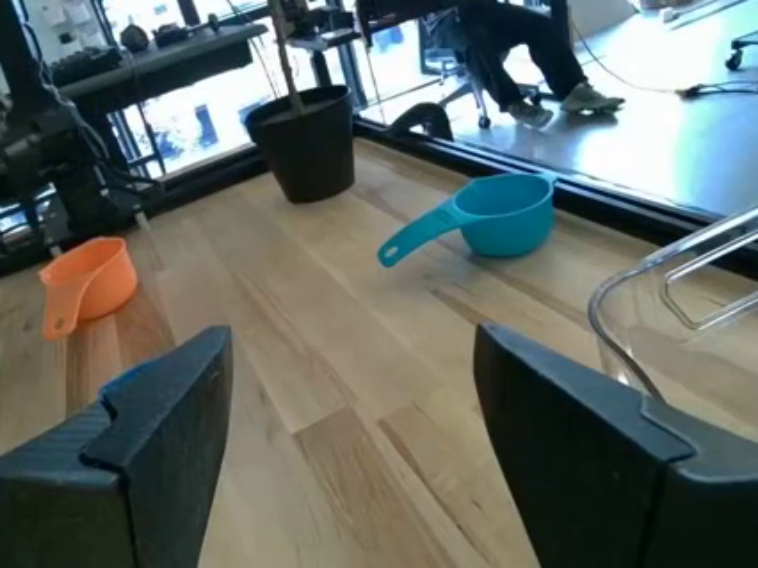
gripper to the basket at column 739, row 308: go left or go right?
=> Right.
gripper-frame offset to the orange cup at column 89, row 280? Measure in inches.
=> Left: 7.9 inches; down: 5.7 inches; forward: 14.4 inches.
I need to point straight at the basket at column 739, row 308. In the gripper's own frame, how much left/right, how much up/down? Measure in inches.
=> Right: 9.0 inches; down: 3.3 inches.
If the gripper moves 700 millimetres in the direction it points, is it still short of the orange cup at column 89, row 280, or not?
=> No.
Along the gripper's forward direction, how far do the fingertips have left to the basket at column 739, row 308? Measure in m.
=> 0.187 metres.
